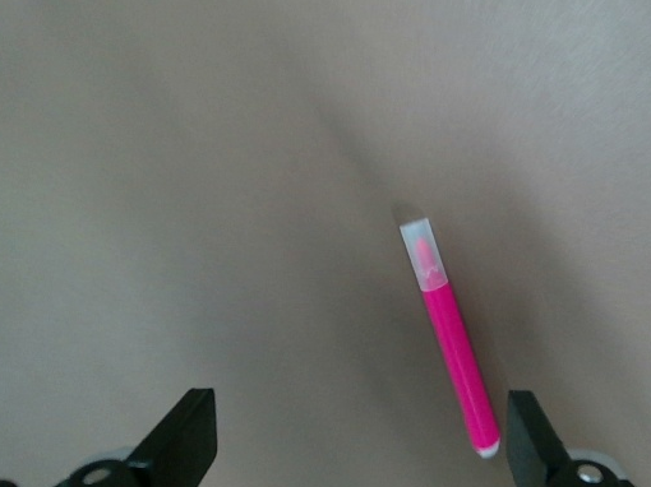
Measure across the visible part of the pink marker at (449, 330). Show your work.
True span ≈ 13.8 cm
Opposite edges: (413, 222), (491, 455)
Apparent span = sqrt((491 - 413)^2 + (455 - 222)^2) = 246 px
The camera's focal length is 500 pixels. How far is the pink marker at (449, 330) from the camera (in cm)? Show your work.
Depth = focal length * true span / apparent span = 500 * 13.8 / 246 = 28.0 cm
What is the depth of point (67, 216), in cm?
31.8
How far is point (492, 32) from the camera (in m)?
0.23
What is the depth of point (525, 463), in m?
0.13
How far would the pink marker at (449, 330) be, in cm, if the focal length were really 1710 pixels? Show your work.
Depth = focal length * true span / apparent span = 1710 * 13.8 / 246 = 95.9 cm
